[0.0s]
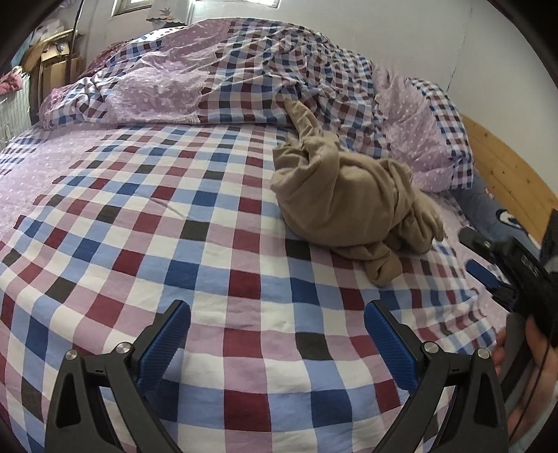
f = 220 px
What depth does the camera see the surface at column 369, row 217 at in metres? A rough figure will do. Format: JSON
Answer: {"answer_m": 0.19}
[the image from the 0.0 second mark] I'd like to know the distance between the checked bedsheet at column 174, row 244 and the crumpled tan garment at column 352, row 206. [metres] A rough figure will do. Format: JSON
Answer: {"answer_m": 0.16}
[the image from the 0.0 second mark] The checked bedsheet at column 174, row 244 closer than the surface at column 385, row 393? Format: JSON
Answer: {"answer": false}
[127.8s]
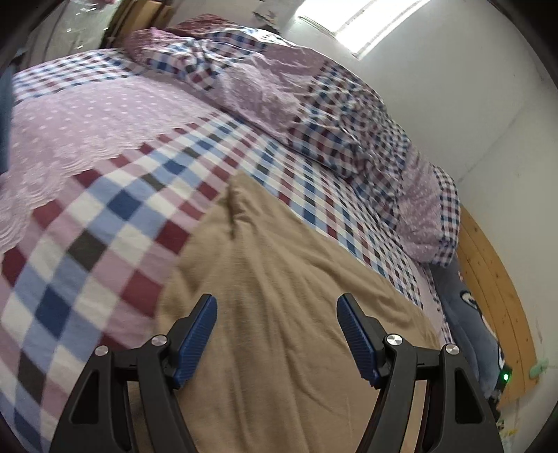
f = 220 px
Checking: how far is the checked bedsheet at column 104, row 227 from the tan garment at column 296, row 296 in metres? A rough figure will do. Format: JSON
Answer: {"answer_m": 0.16}
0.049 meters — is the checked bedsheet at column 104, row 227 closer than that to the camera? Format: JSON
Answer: {"answer": false}
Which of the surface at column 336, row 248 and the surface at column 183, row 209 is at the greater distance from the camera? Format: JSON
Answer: {"answer": "surface at column 336, row 248"}
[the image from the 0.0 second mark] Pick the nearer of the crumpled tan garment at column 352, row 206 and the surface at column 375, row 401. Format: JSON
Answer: {"answer": "surface at column 375, row 401"}
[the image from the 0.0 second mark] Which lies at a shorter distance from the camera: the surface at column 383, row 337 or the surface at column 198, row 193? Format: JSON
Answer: {"answer": "surface at column 383, row 337"}
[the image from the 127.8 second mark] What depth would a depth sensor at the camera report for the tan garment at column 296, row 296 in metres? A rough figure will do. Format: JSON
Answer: {"answer_m": 0.18}
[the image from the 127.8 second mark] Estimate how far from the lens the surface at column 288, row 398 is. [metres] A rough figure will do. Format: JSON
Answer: {"answer_m": 0.12}
